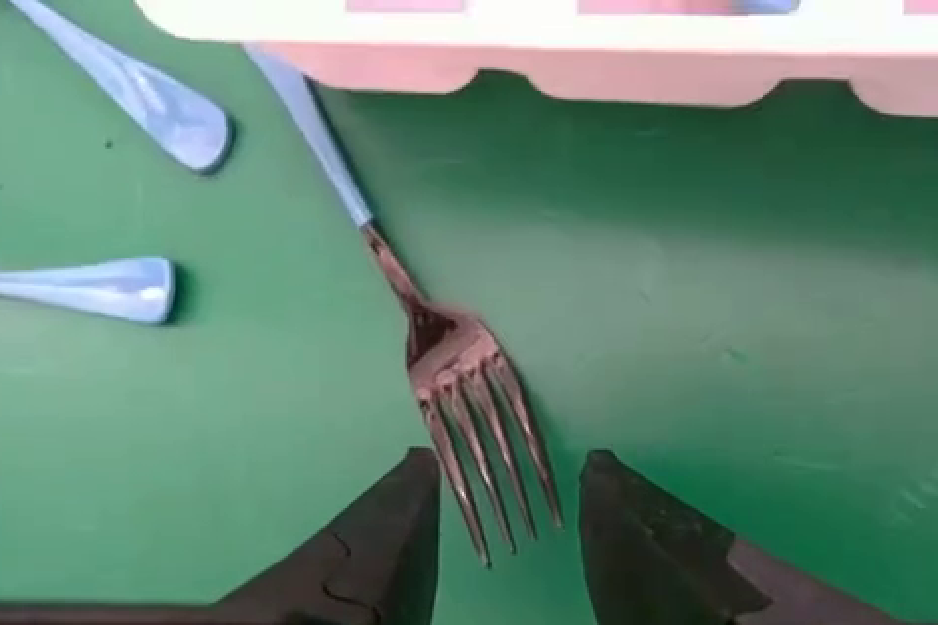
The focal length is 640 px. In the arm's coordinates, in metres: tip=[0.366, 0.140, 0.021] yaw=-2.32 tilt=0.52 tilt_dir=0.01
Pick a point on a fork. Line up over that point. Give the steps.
Fork: pixel (461, 374)
Where the gripper would land: (544, 451)
Gap right in the picture ≈ -0.018 m
Gap up in the picture ≈ 0.016 m
Picture right, in the arm's axes = (cos(yaw), sin(yaw)) = (cos(-2.32), sin(-2.32)) = (-0.681, -0.732)
Picture up, in the arm's axes = (-sin(yaw), cos(yaw)) = (0.732, -0.681)
Move = gap right × picture right + gap up × picture up = -0.018 × (-0.681, -0.732) + 0.016 × (0.732, -0.681) = (0.024, 0.002) m
Goal = tip + move = (0.366, 0.140) + (0.024, 0.002) = (0.390, 0.142) m
Distance to move = √(0.024² + 0.002²) = 0.024 m
Lined up before the move (within 0.02 m)? 0.024 ≥ 0.02, so no
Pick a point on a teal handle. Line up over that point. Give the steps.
Teal handle: pixel (121, 288)
Where the gripper would land: (544, 451)
Gap right in the picture ≈ -0.113 m
Gap up in the picture ≈ 0.038 m
Picture right, in the arm's axes = (cos(yaw), sin(yaw)) = (cos(-2.32), sin(-2.32)) = (-0.681, -0.732)
Picture up, in the arm's axes = (-sin(yaw), cos(yaw)) = (0.732, -0.681)
Move = gap right × picture right + gap up × picture up = -0.113 × (-0.681, -0.732) + 0.038 × (0.732, -0.681) = (0.105, 0.057) m
Goal = tip + move = (0.366, 0.140) + (0.105, 0.057) = (0.471, 0.197) m
Distance to move = √(0.105² + 0.057²) = 0.119 m
Lined up before the move (within 0.02 m)? 0.119 ≥ 0.02, so no
